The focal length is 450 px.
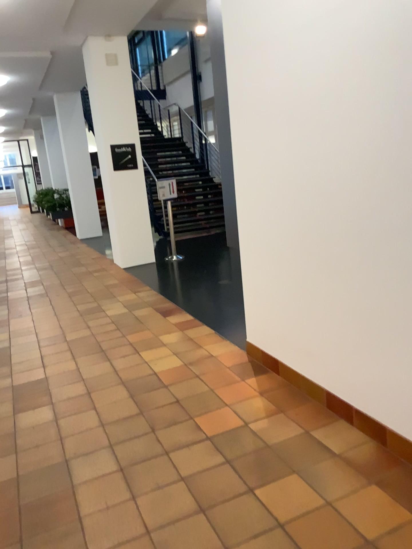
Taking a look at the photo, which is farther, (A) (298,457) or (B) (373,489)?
(A) (298,457)

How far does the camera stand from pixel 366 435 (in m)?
2.42

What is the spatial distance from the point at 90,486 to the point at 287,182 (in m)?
1.99

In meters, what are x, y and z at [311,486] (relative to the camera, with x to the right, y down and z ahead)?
(0.49, 1.02, 2.11)

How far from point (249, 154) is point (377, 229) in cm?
125

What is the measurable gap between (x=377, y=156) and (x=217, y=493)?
173 cm

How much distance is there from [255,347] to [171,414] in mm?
927

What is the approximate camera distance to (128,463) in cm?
243

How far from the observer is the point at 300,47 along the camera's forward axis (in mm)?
2396

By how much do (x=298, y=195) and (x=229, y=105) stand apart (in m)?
0.97

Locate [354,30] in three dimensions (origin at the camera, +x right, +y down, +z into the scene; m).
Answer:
(0.67, -1.07, 2.03)

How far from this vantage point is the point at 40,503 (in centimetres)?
219

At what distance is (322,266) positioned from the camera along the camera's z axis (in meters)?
2.56

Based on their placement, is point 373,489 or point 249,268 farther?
point 249,268

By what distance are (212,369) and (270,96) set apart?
199cm

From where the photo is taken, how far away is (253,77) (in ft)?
9.39

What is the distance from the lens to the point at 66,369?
3.75 metres

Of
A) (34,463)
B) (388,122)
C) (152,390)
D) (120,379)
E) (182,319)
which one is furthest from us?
(182,319)

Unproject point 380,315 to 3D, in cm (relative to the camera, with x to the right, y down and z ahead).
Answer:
(86, 23, 221)

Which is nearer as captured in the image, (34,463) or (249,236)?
(34,463)

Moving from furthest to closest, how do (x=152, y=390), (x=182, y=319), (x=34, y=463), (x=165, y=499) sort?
(x=182, y=319), (x=152, y=390), (x=34, y=463), (x=165, y=499)

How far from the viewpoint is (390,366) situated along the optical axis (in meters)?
2.20

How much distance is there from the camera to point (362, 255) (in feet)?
7.37
